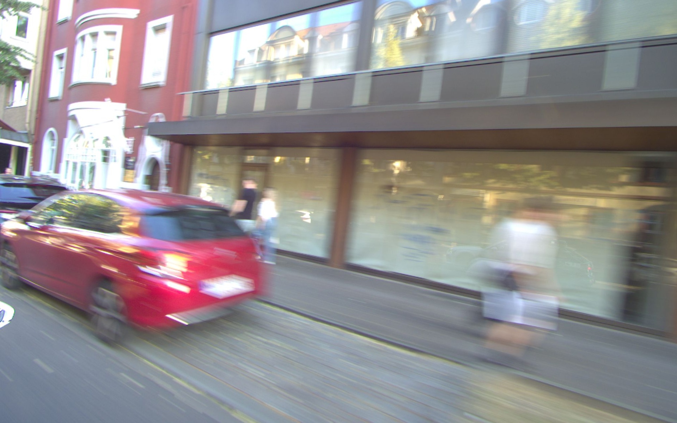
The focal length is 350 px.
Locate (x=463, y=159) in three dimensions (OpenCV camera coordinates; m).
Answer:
(2.42, -1.15, 6.81)

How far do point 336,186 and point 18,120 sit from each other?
20853mm

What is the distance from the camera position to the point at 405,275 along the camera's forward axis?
7293mm

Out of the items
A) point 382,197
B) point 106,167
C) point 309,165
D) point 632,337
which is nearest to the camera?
point 632,337

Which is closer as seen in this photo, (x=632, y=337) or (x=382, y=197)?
(x=632, y=337)

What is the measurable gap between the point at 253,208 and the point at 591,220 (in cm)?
618

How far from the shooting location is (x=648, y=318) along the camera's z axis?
19.4 feet

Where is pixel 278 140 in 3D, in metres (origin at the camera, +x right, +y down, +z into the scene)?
(-1.46, -1.85, 8.29)

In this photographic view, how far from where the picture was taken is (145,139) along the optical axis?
12.3 meters

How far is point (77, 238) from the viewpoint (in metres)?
3.71

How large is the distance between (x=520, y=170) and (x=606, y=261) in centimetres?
194

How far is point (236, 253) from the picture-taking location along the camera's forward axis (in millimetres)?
3866

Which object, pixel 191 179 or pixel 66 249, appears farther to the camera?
pixel 191 179

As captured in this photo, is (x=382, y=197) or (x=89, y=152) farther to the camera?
(x=89, y=152)

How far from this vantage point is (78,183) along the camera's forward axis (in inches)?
599

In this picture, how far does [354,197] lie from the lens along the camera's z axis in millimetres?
7960

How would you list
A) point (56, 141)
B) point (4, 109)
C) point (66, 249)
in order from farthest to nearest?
1. point (4, 109)
2. point (56, 141)
3. point (66, 249)

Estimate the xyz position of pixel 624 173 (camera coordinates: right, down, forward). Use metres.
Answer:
(4.50, -0.73, 5.49)

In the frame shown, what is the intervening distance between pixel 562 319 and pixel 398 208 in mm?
3504

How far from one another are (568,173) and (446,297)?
293cm

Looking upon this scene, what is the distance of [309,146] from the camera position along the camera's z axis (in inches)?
336

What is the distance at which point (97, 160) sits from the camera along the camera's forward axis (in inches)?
557

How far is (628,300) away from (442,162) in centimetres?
501
